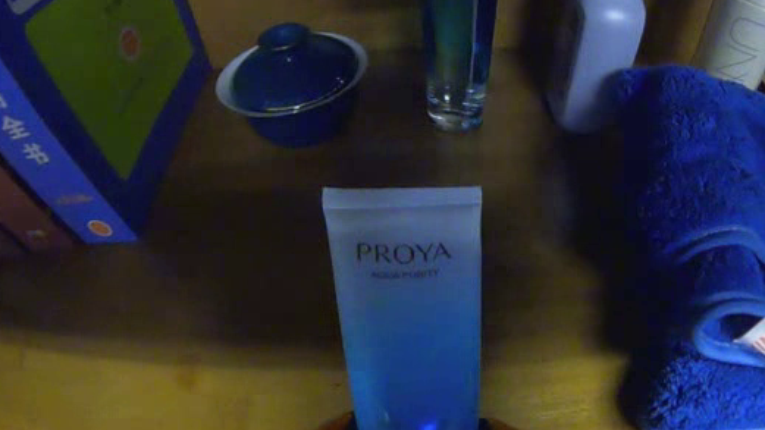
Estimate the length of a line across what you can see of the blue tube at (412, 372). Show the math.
Actual span ≈ 3.1 cm
Edges: (348, 372), (479, 372)
Span in pixels = 479 − 348 = 131 px
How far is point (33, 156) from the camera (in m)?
0.157
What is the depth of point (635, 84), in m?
0.176
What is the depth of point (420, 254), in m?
0.099
